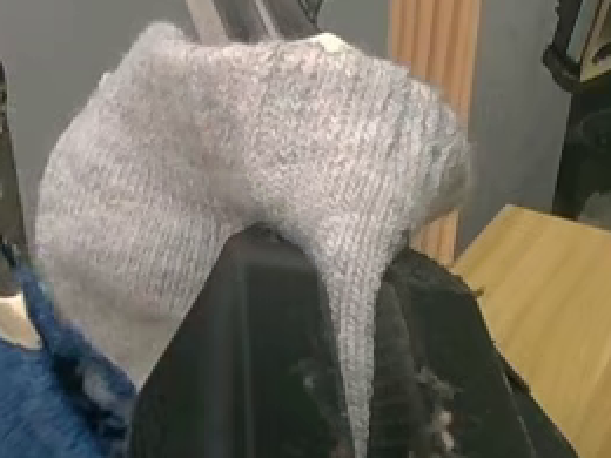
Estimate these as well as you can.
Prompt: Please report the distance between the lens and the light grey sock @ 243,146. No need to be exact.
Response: about 0.09 m

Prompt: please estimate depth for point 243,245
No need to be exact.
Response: about 0.08 m

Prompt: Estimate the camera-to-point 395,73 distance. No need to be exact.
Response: about 0.09 m

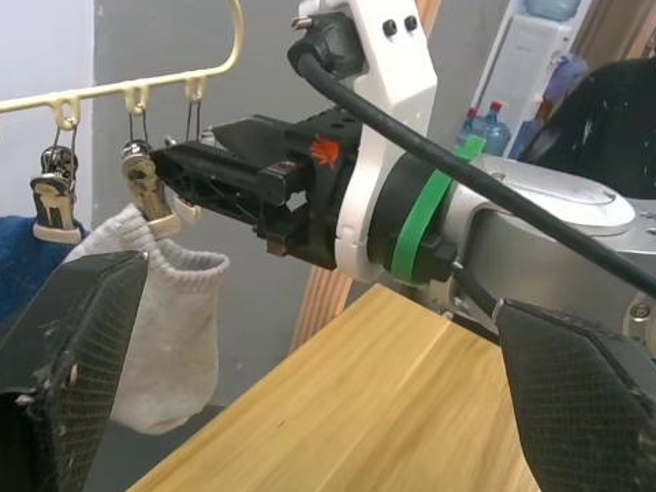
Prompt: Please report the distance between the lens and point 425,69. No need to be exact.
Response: about 0.19 m

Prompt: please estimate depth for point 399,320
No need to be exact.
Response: about 0.57 m

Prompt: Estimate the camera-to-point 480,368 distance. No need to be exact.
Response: about 0.53 m

